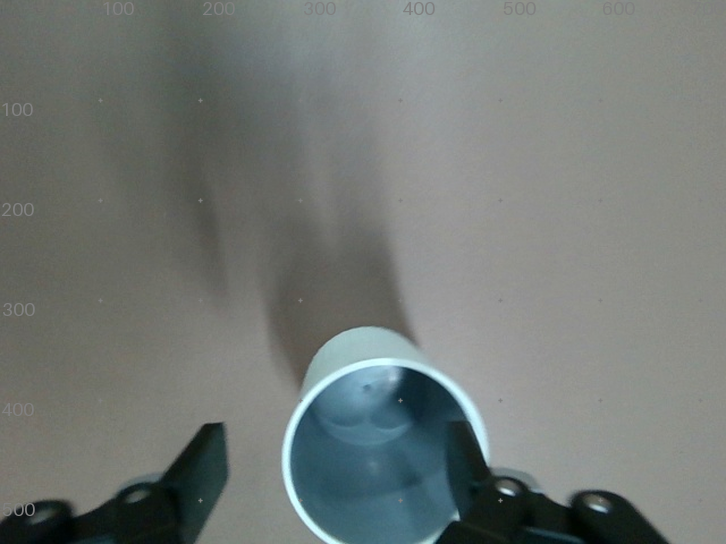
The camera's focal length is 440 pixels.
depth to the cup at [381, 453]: 22.7 centimeters
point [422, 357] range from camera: 21.1 centimeters
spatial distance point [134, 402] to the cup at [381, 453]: 14.5 centimeters
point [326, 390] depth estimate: 24.4 centimeters
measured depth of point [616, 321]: 26.5 centimeters
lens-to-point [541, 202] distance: 25.6 centimeters
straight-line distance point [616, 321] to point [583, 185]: 8.5 centimeters
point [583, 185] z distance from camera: 25.6 centimeters
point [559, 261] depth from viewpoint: 25.9 centimeters
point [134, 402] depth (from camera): 25.1 centimeters
